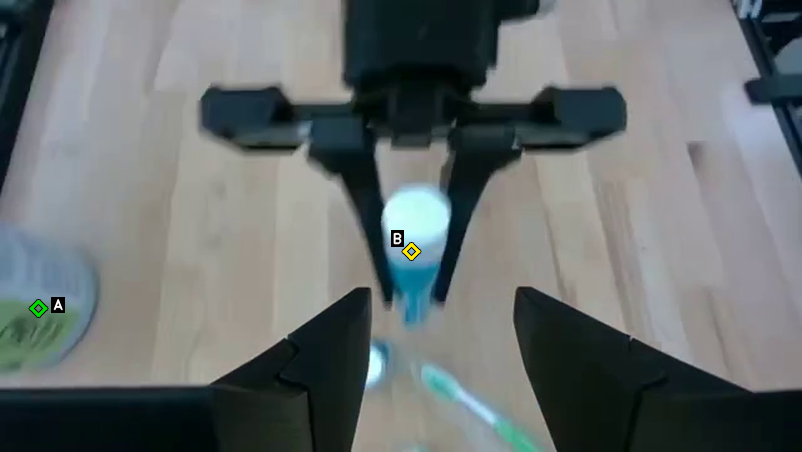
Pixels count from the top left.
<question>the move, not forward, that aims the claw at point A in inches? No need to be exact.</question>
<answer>10 in to the left / 3 in down</answer>
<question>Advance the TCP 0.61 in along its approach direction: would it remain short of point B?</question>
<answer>yep</answer>
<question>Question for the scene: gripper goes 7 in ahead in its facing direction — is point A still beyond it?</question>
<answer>nope</answer>
